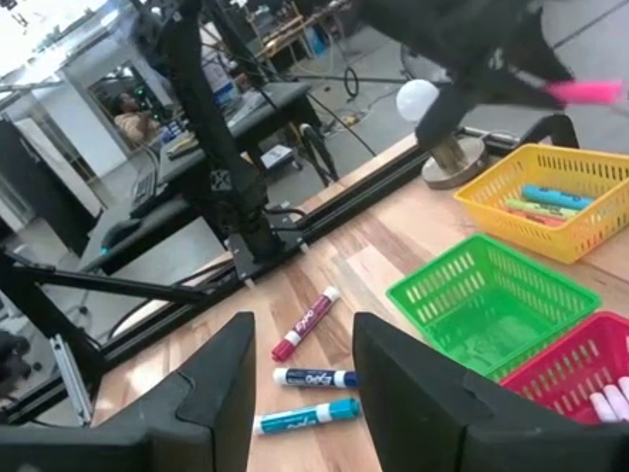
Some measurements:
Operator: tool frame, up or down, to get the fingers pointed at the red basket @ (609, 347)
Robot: down
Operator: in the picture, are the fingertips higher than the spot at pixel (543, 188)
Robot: no
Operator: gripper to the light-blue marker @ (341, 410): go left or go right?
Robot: right
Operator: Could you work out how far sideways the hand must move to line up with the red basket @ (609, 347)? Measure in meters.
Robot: right by 0.228 meters
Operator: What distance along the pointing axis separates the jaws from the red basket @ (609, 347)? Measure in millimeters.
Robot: approximately 172 millimeters
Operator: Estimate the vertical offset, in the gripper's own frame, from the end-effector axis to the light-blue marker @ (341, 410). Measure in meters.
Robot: down by 0.233 meters
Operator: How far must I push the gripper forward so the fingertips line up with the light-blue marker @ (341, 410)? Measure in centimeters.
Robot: approximately 24.9 centimeters
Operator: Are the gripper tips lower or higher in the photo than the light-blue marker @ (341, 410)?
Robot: higher
